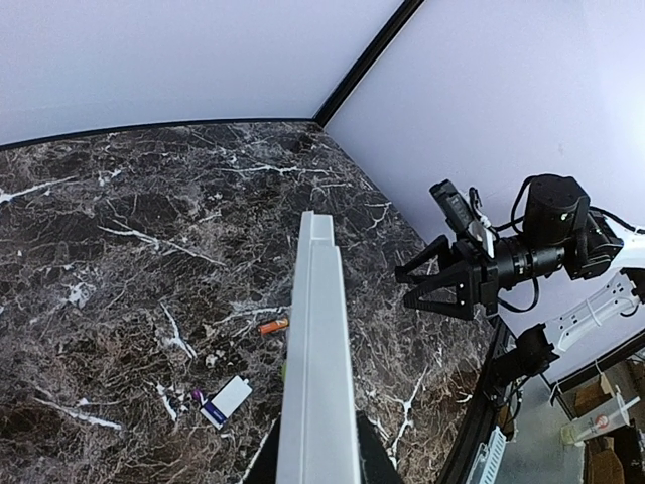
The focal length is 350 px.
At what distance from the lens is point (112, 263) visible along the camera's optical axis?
343 millimetres

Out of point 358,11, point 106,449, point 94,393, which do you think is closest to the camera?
point 106,449

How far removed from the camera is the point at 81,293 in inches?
11.83

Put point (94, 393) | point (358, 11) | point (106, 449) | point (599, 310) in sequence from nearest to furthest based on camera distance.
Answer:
point (106, 449) < point (94, 393) < point (599, 310) < point (358, 11)

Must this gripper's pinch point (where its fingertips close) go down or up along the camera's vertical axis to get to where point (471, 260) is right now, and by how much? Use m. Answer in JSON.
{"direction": "up", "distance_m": 0.036}

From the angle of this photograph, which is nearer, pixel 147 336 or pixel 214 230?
pixel 147 336

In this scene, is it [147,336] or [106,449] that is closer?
[106,449]

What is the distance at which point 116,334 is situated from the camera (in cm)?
30.0

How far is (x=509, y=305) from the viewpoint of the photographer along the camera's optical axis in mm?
720

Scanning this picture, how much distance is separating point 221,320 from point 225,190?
0.732 feet

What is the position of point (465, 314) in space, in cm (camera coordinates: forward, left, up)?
(34.3, -16.2, -7.6)

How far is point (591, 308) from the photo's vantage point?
1.557ft

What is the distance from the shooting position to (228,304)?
0.402 meters

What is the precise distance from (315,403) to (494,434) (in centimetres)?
63.8

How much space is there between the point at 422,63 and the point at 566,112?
0.372 metres

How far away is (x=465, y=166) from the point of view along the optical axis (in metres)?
0.773

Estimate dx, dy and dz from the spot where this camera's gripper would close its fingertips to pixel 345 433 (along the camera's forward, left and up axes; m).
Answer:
(-0.031, -0.004, 0.017)

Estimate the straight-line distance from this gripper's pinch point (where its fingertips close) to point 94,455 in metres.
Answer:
0.263

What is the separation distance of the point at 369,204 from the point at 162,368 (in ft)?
1.853

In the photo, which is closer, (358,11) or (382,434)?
(382,434)

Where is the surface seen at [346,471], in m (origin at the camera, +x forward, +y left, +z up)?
(0.054, -0.006, -0.042)

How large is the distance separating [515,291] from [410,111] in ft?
1.739

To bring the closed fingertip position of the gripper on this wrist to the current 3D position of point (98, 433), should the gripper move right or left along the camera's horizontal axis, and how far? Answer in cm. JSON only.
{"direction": "left", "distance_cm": 19.3}

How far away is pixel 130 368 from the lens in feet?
0.948

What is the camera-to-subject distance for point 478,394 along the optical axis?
1.834 ft

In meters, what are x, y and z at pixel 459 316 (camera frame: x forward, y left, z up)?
(0.348, -0.157, -0.079)

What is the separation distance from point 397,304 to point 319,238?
0.497 m
